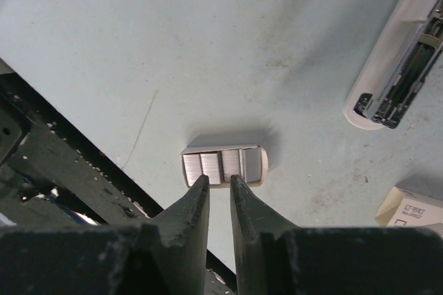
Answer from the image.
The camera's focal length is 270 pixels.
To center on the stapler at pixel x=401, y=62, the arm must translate right.
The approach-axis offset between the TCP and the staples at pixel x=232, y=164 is 1 inch.
